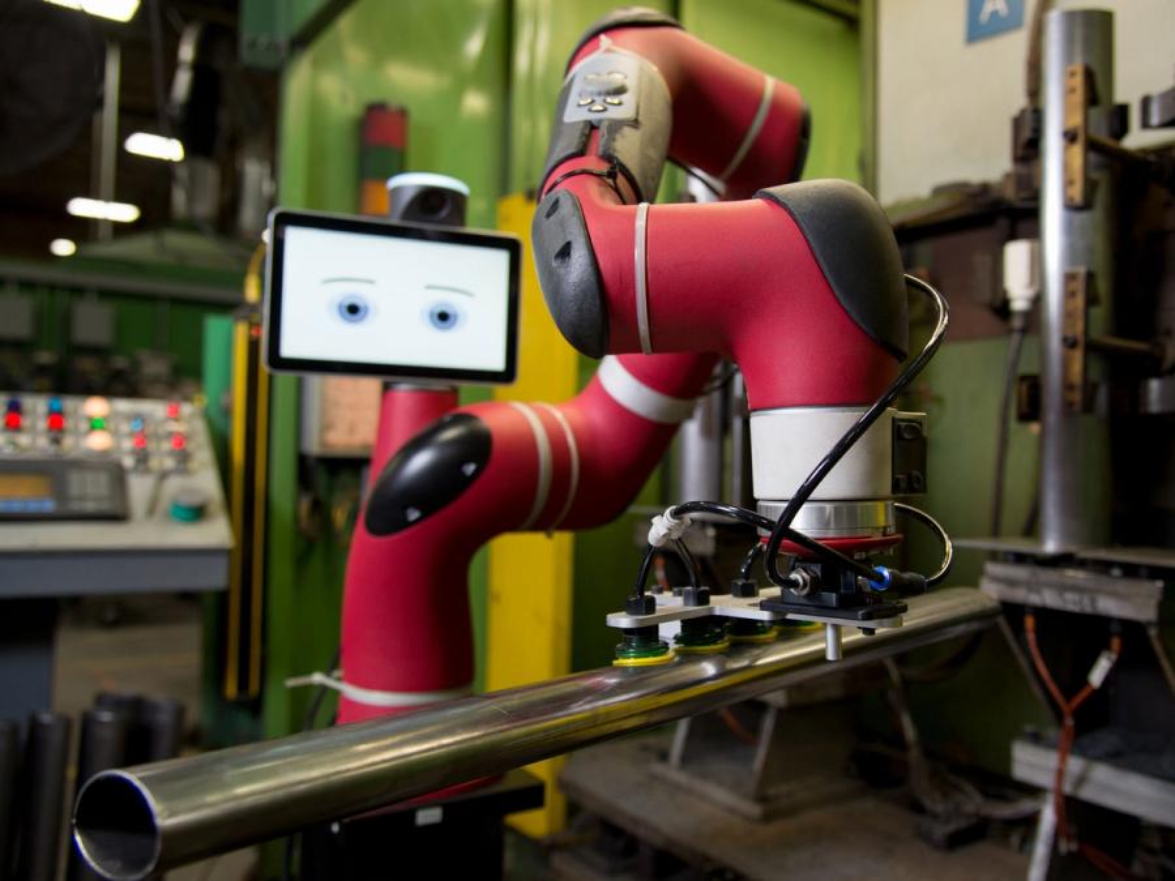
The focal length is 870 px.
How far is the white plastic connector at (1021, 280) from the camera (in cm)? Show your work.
Opposite edges: (1020, 238), (1022, 313)
True size ≈ 12.7 cm
Size in pixels = √((1022 − 1020)² + (313 − 238)²) = 75 px
Depth = focal length × true size / size in pixels = 870 × 12.7 / 75 = 147.3 cm
